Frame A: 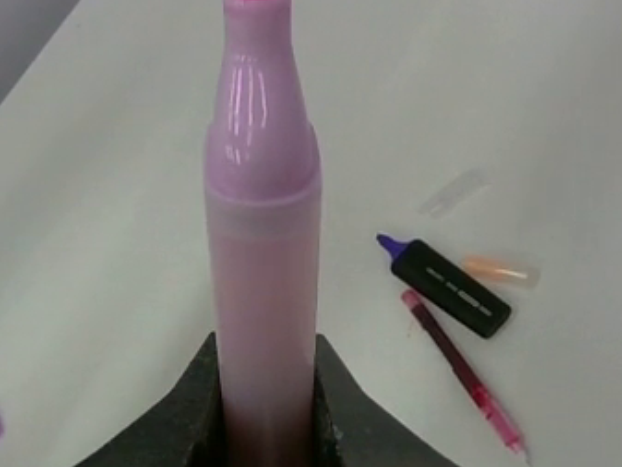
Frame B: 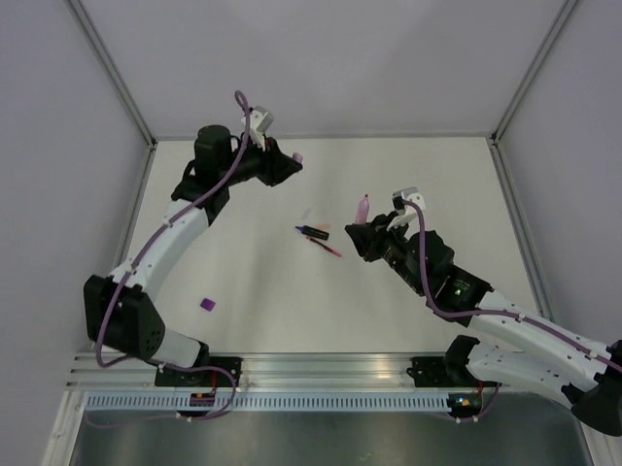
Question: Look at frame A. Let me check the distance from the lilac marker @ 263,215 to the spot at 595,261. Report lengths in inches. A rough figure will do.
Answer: around 15 inches

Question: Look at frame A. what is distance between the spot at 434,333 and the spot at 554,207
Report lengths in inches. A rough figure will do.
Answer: around 4 inches

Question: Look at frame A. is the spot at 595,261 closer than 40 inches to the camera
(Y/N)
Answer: Y

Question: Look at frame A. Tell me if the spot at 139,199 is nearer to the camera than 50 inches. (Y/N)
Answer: Y

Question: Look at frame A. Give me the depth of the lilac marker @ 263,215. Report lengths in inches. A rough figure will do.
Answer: around 3 inches

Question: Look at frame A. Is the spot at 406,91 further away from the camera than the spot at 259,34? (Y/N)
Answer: Y

